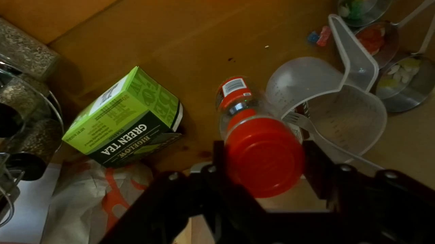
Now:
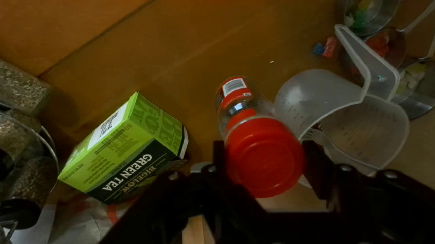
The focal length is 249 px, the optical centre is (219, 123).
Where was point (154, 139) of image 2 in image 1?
[149, 111]
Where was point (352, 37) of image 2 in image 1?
[343, 27]
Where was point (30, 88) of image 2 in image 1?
[39, 55]
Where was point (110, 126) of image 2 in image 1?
[109, 96]
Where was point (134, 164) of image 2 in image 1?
[130, 133]
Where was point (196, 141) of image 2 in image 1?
[191, 118]
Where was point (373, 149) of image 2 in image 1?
[355, 137]
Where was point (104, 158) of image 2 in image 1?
[103, 124]
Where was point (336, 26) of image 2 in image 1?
[330, 16]
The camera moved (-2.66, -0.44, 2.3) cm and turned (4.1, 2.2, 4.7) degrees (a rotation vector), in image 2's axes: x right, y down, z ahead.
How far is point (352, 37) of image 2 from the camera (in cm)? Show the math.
In image 1: (343, 27)
Lens distortion: small
Corrected for the turn = (343, 27) rotated by (-4.1, -2.2, -4.7) degrees = (321, 39)
Shift in x = 321 − 352 = -31 px
Pixels from centre = 321 − 219 = 102 px
Depth = (focal length × move right − pixels from centre × move ahead) / shift = (249 × (-2.66) − 102 × 2.3) / (-31) = (-662.34 − 234.6) / (-31) = -896.94 / (-31) = 28.9 cm
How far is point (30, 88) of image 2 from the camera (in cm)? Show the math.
In image 1: (39, 55)
Lens distortion: small
Corrected for the turn = (39, 55) rotated by (-4.1, -2.2, -4.7) degrees = (23, 88)
Shift in x = 23 − 30 = -7 px, too small to triangulate
Depth by eye ≈ 28.8 cm
